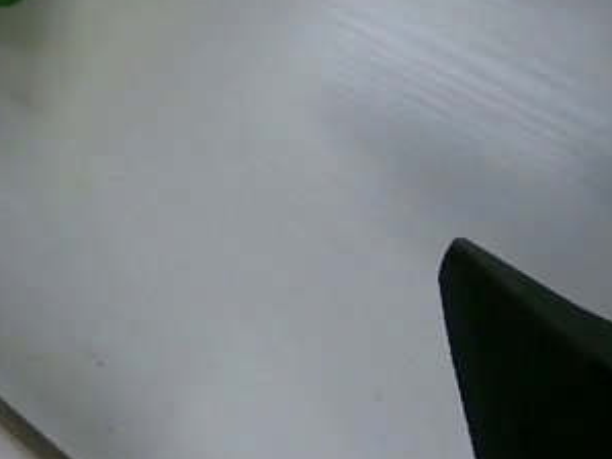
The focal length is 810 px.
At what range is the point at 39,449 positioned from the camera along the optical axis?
41.1 cm

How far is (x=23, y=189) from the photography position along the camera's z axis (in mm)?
323

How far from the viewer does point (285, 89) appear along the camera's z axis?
0.759 feet

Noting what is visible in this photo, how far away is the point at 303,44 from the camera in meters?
0.221

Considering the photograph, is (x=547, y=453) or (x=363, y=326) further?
(x=363, y=326)

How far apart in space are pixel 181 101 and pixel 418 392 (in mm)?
118

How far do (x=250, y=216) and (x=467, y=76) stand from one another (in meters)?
0.091

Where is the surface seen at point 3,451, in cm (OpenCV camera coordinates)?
(-16.3, 11.9, 43.0)

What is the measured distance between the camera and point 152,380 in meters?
0.334

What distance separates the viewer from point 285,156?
24.3cm

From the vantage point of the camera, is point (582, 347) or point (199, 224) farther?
point (199, 224)

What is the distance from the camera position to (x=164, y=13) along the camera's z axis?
0.791 ft

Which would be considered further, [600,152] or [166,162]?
[166,162]

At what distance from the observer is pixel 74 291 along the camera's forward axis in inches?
13.24

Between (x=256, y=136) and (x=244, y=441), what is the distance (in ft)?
0.437

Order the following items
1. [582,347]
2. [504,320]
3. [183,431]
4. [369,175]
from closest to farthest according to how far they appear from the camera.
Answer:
[582,347] → [504,320] → [369,175] → [183,431]

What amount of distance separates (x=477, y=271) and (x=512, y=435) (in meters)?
0.026

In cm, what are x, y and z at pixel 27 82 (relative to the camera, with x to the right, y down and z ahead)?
(-10.5, -5.5, 29.2)

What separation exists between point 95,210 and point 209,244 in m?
0.055

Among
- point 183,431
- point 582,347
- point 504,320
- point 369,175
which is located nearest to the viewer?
point 582,347

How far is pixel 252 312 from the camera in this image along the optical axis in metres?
0.283

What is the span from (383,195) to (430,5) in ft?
0.188

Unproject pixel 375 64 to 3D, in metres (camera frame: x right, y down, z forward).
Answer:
(0.018, -0.044, 0.212)
